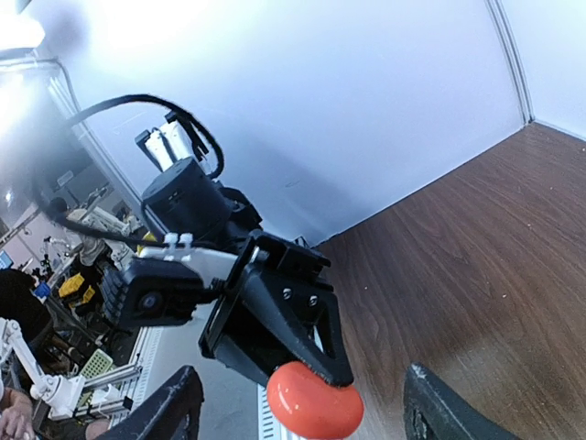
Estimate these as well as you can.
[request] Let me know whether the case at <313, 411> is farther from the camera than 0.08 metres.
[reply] yep
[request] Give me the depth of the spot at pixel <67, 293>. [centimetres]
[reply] ~238.3 centimetres
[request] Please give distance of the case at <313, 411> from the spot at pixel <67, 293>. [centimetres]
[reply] ~325.3 centimetres
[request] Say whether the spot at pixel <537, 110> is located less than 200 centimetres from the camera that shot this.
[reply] yep
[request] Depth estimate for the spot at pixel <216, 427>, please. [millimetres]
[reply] ~437 millimetres
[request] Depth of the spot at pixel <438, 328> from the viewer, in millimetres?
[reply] ~398 millimetres
